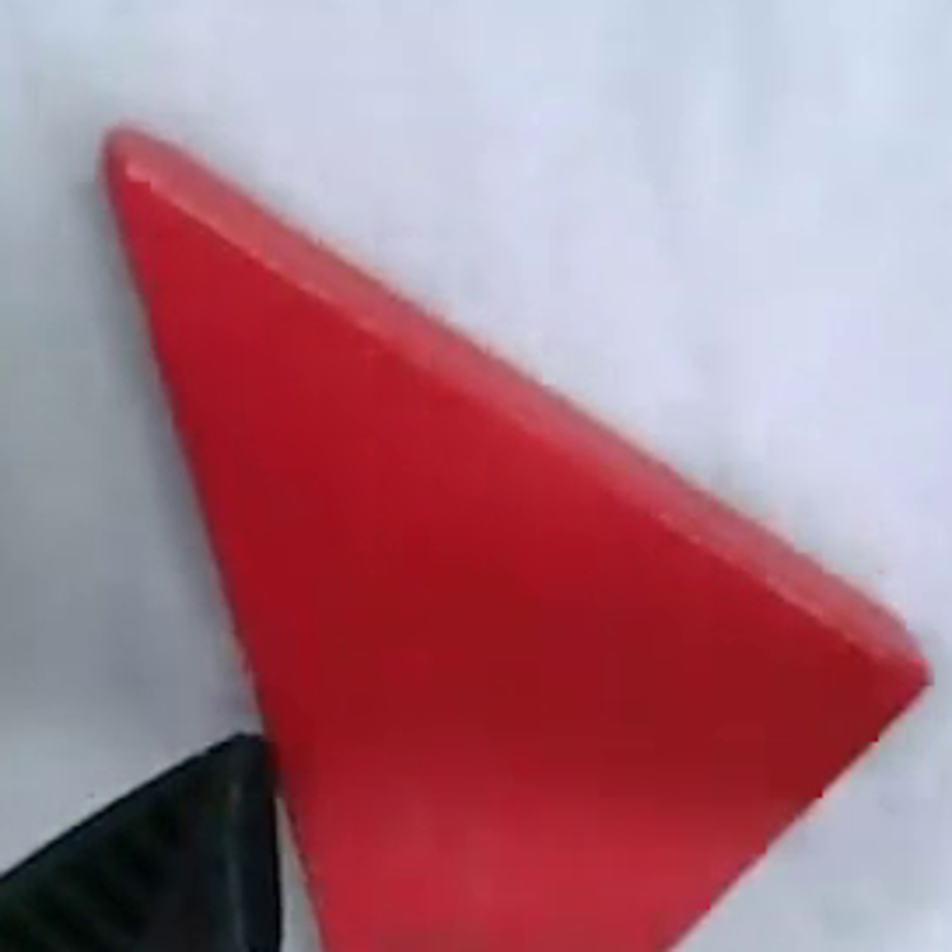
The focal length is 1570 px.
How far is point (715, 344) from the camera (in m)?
0.113
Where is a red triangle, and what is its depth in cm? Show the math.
Position in the image: (495, 680)
Opposite edges: (250, 672), (761, 526)
Size in pixels = sqrt((761 - 250)^2 + (672 - 526)^2) = 531 px
Actual size ≈ 4.0 cm
Distance from the camera = focal length * actual size / size in pixels = 1570 * 4.0 / 531 = 11.8 cm
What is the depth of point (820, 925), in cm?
13.7
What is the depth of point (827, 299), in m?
0.111
